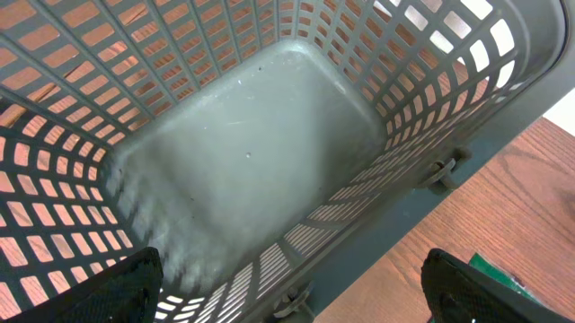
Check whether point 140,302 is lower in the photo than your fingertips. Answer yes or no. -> Yes.
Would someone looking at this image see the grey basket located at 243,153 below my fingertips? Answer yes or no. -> No.
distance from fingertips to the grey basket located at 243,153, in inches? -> 12.4in.
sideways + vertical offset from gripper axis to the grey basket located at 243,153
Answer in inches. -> Left 2.5in, down 3.7in.
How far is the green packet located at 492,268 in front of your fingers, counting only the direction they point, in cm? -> 22.6cm.
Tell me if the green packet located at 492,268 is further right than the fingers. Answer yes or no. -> Yes.
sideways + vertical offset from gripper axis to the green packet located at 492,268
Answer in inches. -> Right 11.2in, down 9.4in.
